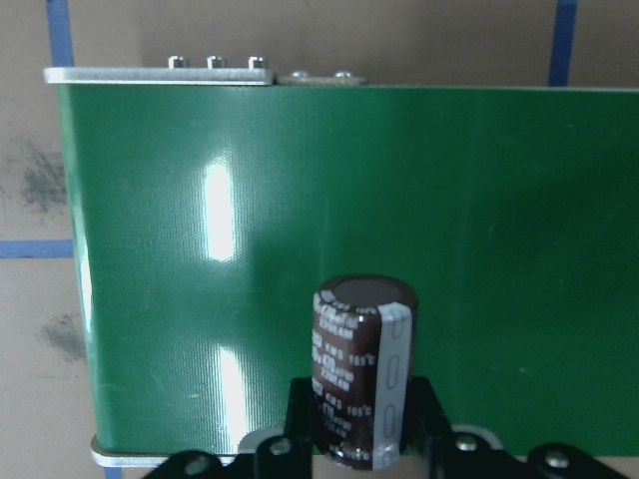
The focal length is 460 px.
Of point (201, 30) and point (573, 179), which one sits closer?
point (573, 179)

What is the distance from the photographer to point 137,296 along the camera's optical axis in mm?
180

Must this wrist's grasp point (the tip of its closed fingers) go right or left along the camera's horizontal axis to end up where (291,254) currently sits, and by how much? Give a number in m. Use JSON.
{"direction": "left", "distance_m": 0.024}

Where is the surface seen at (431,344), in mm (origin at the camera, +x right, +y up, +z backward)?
(43, -42, -184)

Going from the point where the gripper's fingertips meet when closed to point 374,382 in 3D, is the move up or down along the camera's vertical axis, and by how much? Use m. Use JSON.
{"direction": "up", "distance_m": 0.020}

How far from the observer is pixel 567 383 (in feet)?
0.614

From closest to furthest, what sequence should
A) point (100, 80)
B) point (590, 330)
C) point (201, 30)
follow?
point (100, 80), point (590, 330), point (201, 30)

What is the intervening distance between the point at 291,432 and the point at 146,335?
0.089 m

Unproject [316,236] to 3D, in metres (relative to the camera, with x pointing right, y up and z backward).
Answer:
(-0.003, 0.001, -0.174)

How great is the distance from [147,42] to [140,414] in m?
0.172

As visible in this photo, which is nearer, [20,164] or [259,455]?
[259,455]

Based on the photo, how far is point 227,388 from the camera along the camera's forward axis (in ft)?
0.617

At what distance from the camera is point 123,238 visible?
0.174m

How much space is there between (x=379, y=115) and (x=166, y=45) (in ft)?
0.408

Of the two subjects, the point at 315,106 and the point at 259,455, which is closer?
the point at 259,455

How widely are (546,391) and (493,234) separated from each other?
2.80 inches

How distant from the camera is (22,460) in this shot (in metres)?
0.282

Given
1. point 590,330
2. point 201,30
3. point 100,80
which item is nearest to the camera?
point 100,80

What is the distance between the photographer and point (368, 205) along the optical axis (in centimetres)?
17.1

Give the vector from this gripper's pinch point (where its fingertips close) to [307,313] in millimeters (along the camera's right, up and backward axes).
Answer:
(-18, 29, -21)

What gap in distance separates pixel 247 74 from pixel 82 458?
258mm

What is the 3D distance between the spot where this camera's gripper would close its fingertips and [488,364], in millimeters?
60

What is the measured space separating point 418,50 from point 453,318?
13.0 centimetres

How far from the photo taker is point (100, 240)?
0.174 m

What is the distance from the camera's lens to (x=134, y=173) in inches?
6.63

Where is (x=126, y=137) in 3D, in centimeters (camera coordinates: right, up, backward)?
(-7.1, 3.6, -16.5)

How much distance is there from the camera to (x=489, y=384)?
0.187m
